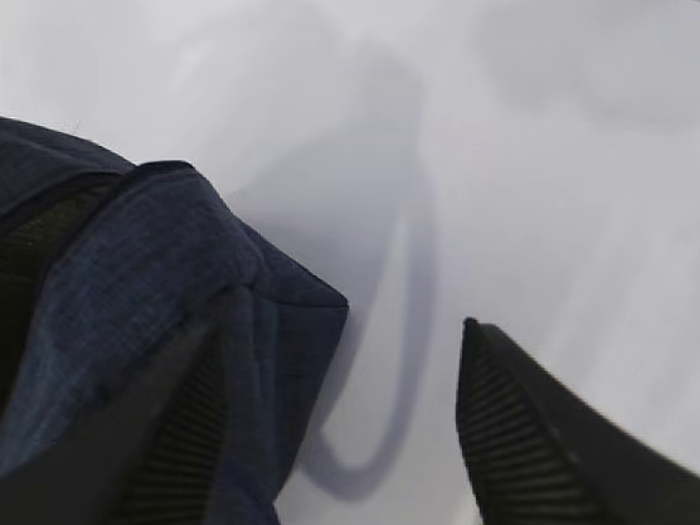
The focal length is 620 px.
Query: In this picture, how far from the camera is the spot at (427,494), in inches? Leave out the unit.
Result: 11.7
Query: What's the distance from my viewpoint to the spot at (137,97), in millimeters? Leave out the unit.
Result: 426
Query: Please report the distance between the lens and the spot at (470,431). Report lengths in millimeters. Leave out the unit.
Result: 114
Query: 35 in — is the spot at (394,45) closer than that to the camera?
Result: yep
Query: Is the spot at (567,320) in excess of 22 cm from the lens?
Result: yep
